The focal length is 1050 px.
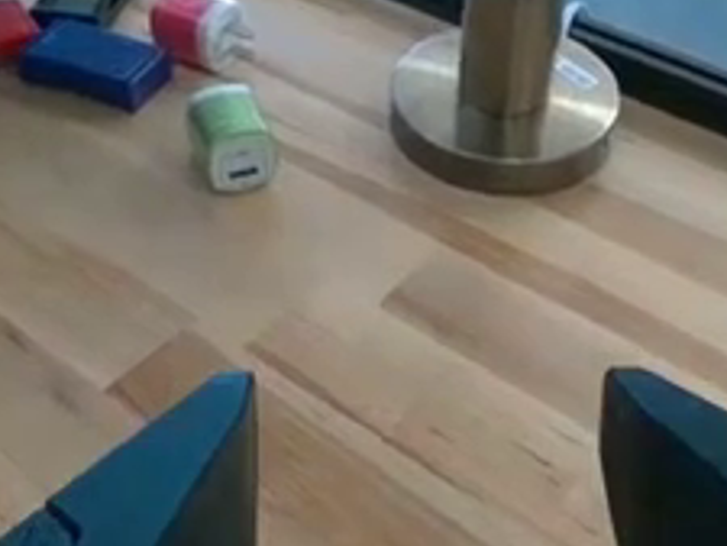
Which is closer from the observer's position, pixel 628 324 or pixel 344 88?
pixel 628 324

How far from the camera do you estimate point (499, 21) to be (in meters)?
0.41

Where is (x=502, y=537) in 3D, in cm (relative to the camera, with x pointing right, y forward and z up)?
(4.1, 31.2, -7.8)

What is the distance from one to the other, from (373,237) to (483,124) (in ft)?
0.24

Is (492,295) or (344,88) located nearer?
(492,295)

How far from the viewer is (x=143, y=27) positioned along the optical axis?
20.48 inches

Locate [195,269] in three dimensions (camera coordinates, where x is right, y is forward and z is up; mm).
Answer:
(-63, 392, 2)

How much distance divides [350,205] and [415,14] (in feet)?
0.53

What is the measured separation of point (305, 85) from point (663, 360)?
0.21m

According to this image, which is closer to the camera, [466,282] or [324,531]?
[324,531]

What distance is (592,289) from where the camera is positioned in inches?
15.40

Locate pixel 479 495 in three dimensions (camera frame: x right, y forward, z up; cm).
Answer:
(3.5, 32.3, -6.8)

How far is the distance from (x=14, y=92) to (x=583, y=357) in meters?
0.28

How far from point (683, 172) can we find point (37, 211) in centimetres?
26.8

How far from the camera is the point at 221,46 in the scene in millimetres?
483

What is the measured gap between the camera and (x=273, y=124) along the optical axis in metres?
0.46

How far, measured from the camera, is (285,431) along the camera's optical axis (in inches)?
13.30

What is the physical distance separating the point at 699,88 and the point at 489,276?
0.497ft

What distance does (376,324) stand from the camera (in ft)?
1.23

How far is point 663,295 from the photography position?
391 millimetres

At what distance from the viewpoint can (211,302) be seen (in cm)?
38.0

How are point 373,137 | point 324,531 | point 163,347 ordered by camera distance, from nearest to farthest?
1. point 324,531
2. point 163,347
3. point 373,137

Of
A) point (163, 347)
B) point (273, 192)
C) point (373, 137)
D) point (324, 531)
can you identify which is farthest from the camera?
point (373, 137)
